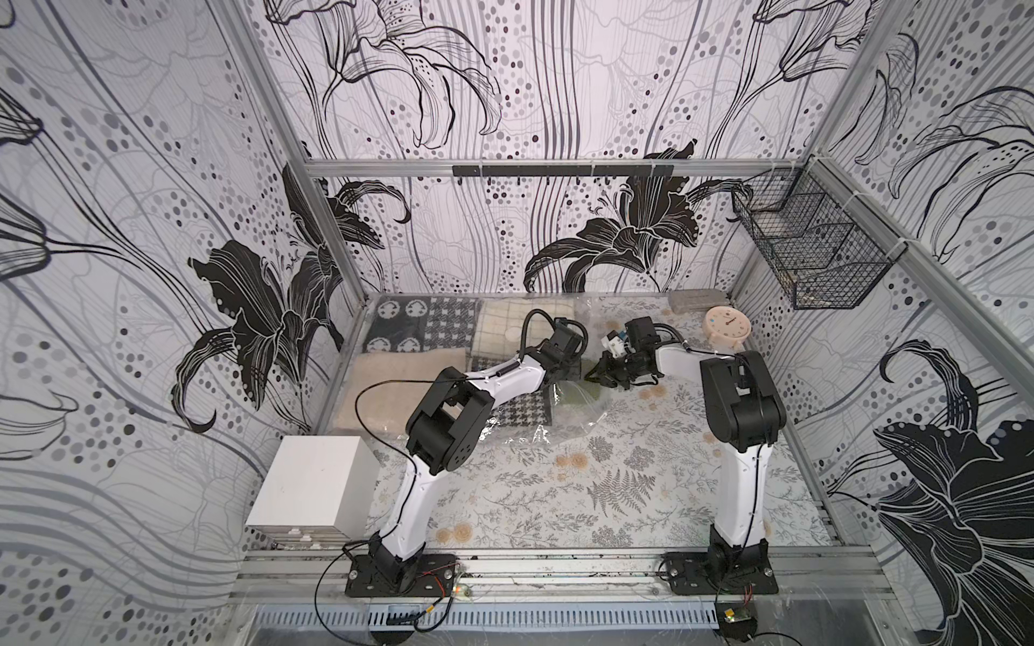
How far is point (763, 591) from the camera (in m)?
0.728
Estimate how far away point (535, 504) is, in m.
0.841
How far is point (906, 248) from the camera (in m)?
0.676
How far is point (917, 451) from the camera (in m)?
0.684
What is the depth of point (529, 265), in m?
1.201
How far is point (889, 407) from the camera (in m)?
0.739
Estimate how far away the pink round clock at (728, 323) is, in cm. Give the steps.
True size ≈ 12.8 cm
Opposite edges: (706, 323), (751, 323)
Apparent size = 751 - 706 = 45 px
Focal length ≈ 390 px
Depth = focal length · true size / apparent size = 390 · 12.8 / 45 = 110.9 cm
